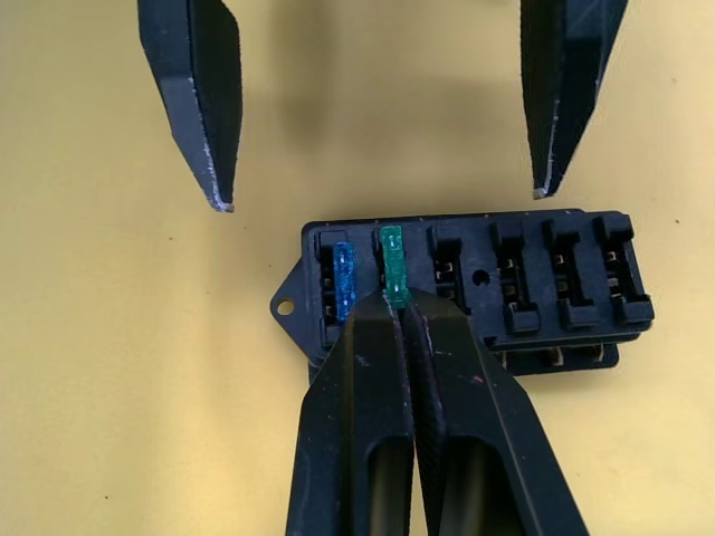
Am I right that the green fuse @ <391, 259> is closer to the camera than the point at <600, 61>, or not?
nope

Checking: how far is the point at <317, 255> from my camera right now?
about 11.6 centimeters

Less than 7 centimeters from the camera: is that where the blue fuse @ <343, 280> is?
nope

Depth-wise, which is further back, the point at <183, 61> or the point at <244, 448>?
the point at <244, 448>

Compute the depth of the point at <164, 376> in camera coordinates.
about 12.3 centimeters

